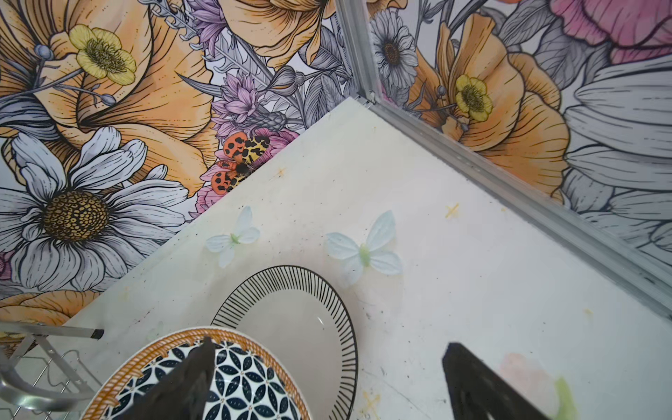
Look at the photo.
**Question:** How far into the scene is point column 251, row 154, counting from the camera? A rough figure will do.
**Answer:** 503 millimetres

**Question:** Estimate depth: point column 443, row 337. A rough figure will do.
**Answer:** 253 millimetres

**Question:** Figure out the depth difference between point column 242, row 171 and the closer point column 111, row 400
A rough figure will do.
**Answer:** 321 millimetres

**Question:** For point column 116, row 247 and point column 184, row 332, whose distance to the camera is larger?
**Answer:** point column 116, row 247

